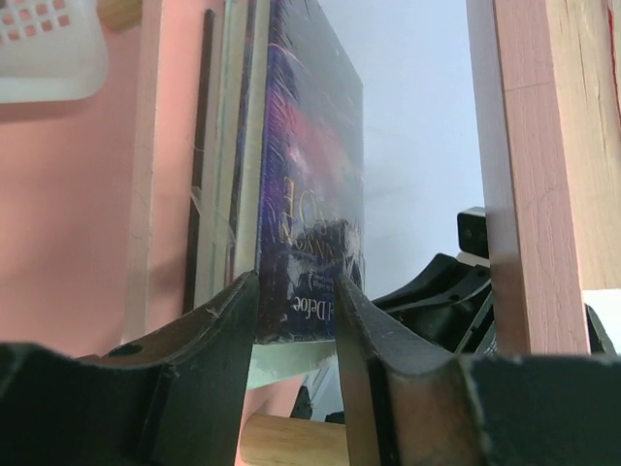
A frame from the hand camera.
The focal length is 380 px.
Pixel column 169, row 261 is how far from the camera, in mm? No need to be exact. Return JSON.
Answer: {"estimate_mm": 193}
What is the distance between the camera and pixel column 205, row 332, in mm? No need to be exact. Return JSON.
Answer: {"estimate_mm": 86}
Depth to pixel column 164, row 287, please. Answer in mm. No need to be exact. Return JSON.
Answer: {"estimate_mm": 190}
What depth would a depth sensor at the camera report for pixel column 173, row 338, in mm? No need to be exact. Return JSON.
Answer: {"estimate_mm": 82}
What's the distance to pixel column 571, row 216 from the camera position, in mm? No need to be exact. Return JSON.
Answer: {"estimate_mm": 113}
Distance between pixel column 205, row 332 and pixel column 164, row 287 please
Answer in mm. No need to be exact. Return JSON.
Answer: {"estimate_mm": 114}
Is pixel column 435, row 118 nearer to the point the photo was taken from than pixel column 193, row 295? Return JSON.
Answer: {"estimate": false}
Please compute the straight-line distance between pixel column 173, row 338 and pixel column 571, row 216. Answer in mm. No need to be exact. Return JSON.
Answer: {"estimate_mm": 116}
